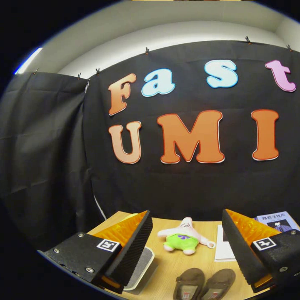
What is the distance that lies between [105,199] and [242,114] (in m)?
1.277

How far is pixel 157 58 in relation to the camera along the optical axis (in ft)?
2.704

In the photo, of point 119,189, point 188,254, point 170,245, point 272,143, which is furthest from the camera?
point 119,189

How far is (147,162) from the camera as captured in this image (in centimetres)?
88.1

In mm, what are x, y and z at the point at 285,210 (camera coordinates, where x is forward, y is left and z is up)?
(431, -779, -429)

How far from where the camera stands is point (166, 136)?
31.42 inches

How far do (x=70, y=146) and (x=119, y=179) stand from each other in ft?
1.887

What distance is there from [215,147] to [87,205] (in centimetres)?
114.8

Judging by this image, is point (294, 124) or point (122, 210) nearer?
point (294, 124)

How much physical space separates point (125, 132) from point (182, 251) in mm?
879

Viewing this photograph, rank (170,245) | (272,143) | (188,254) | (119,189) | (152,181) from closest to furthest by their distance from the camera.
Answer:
(188,254)
(170,245)
(272,143)
(152,181)
(119,189)

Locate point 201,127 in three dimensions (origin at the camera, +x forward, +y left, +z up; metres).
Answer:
(0.694, -0.271, 0.142)

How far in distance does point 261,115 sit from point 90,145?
4.221 ft

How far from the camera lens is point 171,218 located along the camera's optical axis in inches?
32.34

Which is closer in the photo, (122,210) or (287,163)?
(287,163)

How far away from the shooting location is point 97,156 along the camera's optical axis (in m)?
1.122

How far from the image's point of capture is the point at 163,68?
2.628ft

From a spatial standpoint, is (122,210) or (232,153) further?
(122,210)

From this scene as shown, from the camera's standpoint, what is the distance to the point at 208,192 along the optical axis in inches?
27.17

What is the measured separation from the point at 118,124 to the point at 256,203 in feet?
3.607

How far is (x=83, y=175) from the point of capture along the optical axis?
3.632ft

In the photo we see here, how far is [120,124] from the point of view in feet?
3.217

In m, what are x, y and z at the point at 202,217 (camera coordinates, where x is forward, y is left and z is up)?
(0.711, -0.300, -0.490)
